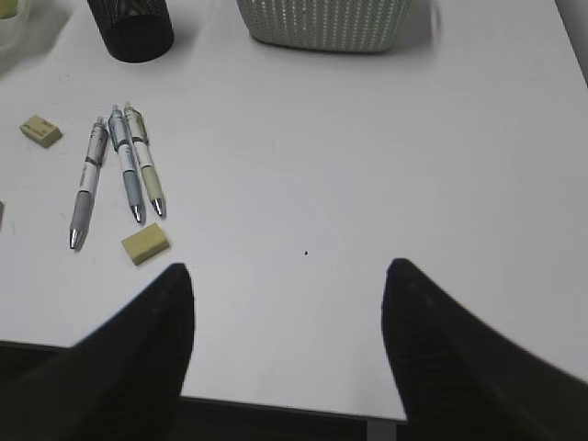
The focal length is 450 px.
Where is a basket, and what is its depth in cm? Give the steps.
Location: (319, 25)
Edge pixels: (246, 26), (400, 26)
Size in the image = 400 - 246 = 154 px
True size ≈ 15.8 cm
Depth = focal length × true size / size in the image = 450 × 15.8 / 154 = 46.2 cm
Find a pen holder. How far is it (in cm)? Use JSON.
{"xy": [135, 27], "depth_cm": 44.9}
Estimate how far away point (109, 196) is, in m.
0.382
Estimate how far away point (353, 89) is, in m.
0.453
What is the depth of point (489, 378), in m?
0.070
